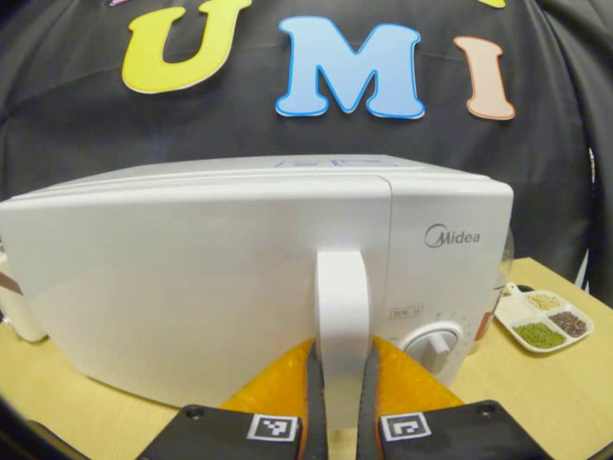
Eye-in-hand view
Could you work out the distance between pixel (300, 217) and the door handle @ (341, 308) in cm? Answer in JSON.
Answer:
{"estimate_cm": 5.8}
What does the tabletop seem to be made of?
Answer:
The tabletop seems to be made of light-coloured wood.
Which has more distance from the camera: the door handle @ (341, 308) or pixel (300, 217)? Answer in JSON.
Answer:
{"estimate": "pixel (300, 217)"}
What depth would a depth sensor at the camera report for pixel (464, 393) in cm? Answer in JSON.
Answer:
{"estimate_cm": 23.3}
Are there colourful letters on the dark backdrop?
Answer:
Yes, there are.
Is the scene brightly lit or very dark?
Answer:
Brightly lit
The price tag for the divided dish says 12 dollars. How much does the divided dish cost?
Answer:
12 dollars
